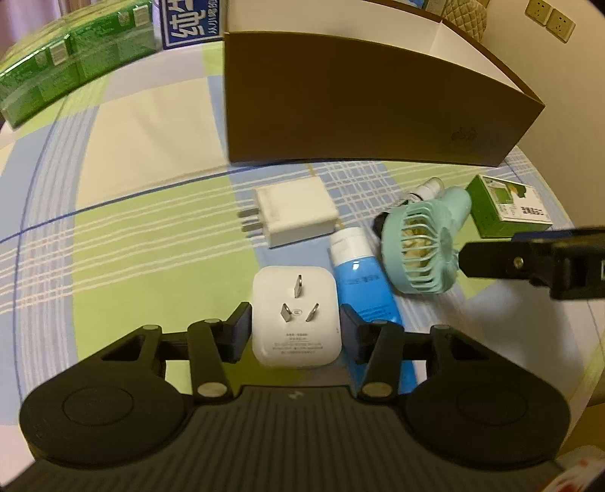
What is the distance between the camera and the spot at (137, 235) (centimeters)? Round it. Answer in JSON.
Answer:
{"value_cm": 19}
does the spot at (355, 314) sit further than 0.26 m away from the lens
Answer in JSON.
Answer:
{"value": false}
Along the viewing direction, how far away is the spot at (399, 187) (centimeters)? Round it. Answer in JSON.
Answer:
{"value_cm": 25}
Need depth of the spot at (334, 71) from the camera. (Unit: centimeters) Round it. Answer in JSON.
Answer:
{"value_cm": 17}
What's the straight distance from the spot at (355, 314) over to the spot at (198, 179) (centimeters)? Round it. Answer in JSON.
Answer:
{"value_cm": 17}
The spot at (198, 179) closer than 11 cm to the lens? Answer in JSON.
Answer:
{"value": false}
